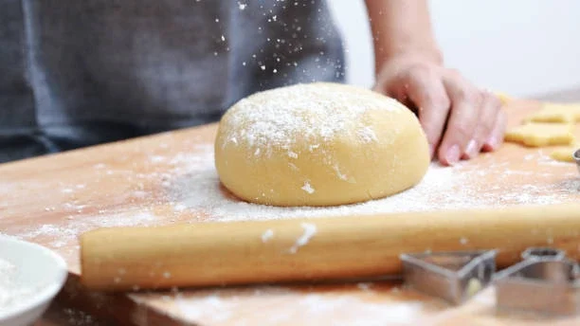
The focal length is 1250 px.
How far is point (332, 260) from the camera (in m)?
0.780
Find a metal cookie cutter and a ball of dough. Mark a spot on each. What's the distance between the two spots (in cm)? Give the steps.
Metal cookie cutter: pixel (449, 273), depth ~ 75.1 cm
Ball of dough: pixel (319, 147), depth ~ 93.3 cm
Offset in the image plane ~ 10.8 cm
Depth offset = 93.3 - 75.1 = 18.2 cm
Distance = sqrt(offset in the image plane**2 + depth offset**2) = sqrt(10.8**2 + 18.2**2) = 21.2 cm
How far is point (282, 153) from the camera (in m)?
0.937
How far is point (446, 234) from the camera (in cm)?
78.4
